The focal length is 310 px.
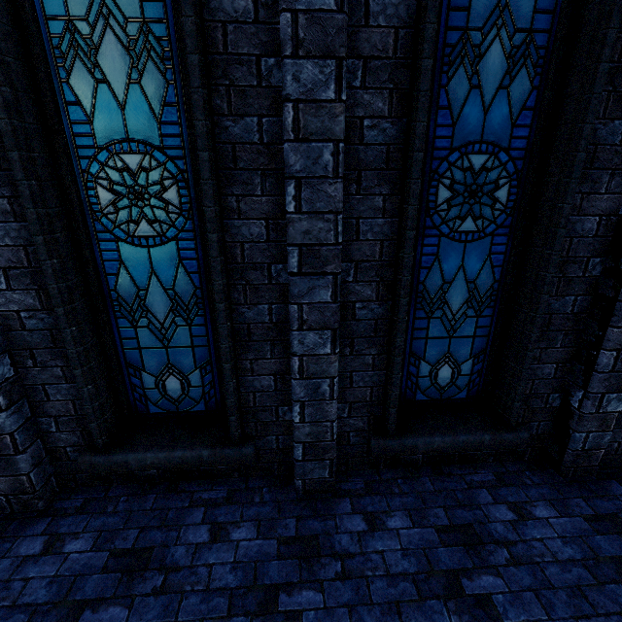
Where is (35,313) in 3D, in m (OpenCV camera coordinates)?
(-2.45, 0.02, 2.76)

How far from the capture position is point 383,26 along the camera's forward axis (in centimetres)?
224

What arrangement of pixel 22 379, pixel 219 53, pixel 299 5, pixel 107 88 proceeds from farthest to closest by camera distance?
pixel 22 379, pixel 107 88, pixel 219 53, pixel 299 5

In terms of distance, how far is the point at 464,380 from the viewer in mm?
3596

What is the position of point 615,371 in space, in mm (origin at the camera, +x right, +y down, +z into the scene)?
(3006, 599, 3068)

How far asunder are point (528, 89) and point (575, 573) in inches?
162

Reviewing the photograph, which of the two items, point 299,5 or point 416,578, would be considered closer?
point 299,5

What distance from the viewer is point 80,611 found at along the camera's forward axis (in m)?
2.40

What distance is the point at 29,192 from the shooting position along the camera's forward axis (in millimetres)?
2344

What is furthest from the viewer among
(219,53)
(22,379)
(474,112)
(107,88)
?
(22,379)

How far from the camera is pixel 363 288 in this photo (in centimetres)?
289

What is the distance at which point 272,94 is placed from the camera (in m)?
2.33

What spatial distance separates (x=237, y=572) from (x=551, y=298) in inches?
150

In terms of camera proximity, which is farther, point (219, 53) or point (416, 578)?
point (416, 578)

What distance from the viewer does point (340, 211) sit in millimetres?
2395

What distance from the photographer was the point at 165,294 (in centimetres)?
303

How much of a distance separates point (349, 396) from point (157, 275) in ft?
7.40

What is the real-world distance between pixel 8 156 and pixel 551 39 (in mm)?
4379

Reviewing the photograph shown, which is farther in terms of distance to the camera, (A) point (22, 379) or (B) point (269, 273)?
(A) point (22, 379)

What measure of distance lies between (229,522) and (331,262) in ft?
8.88

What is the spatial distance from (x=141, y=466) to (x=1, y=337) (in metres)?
1.74

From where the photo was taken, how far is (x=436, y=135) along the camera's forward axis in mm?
2715

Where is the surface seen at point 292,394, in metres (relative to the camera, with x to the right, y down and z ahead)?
(-0.18, 0.79, 2.95)
